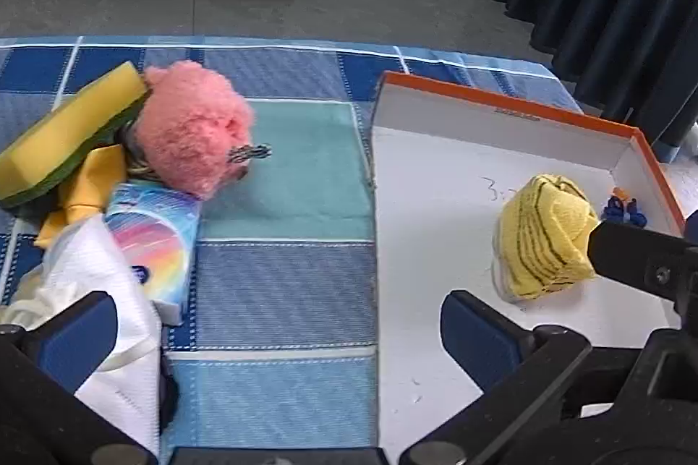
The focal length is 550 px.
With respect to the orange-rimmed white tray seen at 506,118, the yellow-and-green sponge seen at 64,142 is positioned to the left in the frame.
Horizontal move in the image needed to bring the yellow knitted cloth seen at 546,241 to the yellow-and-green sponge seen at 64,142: left.
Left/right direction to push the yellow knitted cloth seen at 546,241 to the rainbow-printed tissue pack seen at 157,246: left.
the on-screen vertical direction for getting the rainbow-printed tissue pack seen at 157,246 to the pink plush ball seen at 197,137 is up
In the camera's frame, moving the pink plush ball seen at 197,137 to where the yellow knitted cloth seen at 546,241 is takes 0.19 m to the right, 0.06 m down and 0.00 m back.
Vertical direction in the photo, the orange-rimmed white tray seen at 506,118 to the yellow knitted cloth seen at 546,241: down.
